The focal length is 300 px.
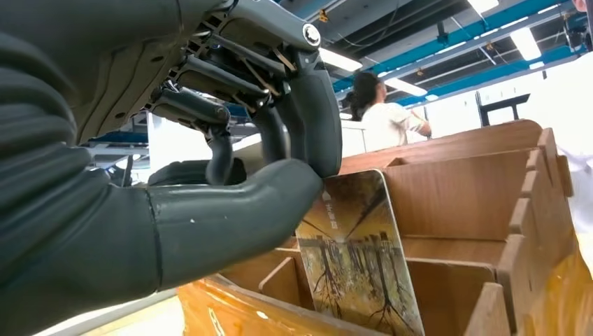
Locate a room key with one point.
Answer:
(357, 255)

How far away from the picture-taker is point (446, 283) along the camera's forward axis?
98mm

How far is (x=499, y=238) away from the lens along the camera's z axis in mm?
159
